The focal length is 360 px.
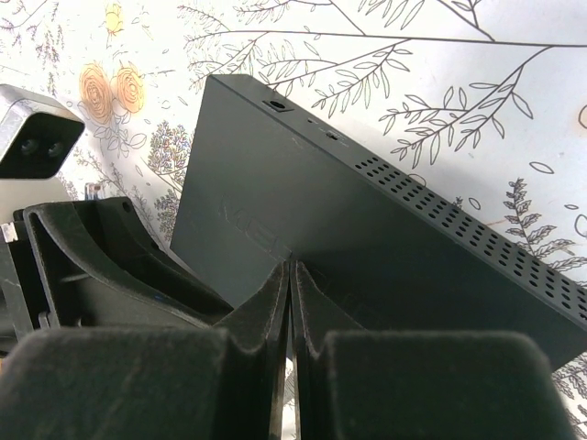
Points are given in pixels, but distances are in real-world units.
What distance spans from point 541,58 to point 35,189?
0.242 m

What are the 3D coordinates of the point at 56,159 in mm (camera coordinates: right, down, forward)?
(-138, -38, 208)

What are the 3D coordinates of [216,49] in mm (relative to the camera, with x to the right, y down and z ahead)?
(-37, -83, 170)

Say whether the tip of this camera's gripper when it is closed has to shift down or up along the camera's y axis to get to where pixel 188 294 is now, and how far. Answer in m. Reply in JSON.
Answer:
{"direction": "down", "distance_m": 0.023}

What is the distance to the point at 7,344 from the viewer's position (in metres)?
0.190

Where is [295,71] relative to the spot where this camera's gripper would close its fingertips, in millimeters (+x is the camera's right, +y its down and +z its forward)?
(2, -83, 2)

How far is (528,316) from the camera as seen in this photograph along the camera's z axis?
0.347 ft

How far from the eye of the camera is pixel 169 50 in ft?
0.617

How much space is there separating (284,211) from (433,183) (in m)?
0.058

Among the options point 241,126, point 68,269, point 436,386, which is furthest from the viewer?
point 68,269

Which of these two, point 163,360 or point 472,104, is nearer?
point 163,360

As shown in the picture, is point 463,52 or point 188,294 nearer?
point 463,52

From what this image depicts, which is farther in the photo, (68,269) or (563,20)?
(68,269)

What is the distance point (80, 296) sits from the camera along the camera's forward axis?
0.590ft

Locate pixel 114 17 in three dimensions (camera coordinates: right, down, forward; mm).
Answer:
(-103, -118, 204)

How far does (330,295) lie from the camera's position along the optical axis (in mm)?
146

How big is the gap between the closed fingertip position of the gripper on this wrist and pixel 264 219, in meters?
0.024

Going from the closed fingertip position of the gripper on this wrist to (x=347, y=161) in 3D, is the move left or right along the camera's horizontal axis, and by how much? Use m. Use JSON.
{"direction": "right", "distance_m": 0.020}

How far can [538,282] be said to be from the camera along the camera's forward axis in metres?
0.109

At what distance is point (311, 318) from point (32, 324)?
159 mm

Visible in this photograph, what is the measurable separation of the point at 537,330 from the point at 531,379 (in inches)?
3.64

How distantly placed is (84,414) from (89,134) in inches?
10.93

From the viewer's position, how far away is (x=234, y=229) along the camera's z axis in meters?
0.166

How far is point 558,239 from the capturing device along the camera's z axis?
0.382 feet

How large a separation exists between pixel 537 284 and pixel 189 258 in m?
0.155

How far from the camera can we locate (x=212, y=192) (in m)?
0.166

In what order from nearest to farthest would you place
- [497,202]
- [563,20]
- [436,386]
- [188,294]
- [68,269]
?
[436,386] → [563,20] → [497,202] → [68,269] → [188,294]
